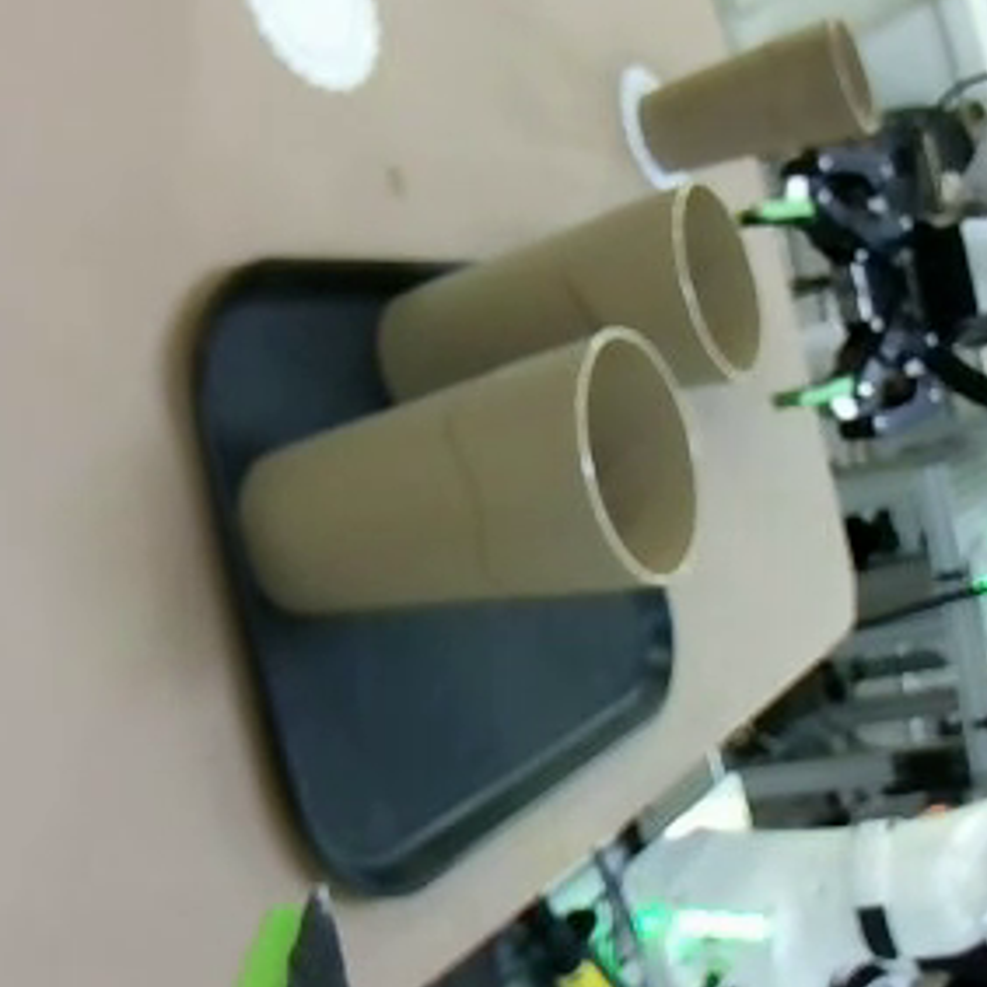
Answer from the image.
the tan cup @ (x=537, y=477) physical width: 73 mm
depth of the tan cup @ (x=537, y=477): 391 mm
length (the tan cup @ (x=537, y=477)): 169 mm
